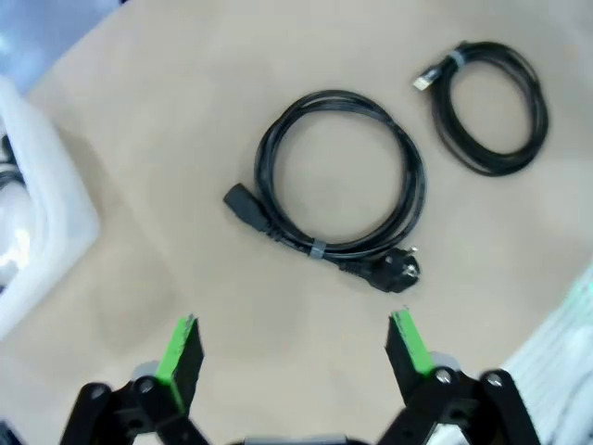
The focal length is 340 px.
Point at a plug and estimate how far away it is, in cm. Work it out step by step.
Position in the image: (392, 273)
Opposite edges: (378, 258), (387, 291)
Apparent size = sqrt((387 - 378)^2 + (291 - 258)^2) = 34 px
True size: about 2.9 cm
Depth = focal length * true size / apparent size = 340 * 2.9 / 34 = 29.0 cm
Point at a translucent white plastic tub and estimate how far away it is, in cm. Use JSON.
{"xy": [65, 220], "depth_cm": 20.9}
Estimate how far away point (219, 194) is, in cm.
30.0
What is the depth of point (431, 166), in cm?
30.4
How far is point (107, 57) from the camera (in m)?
0.298
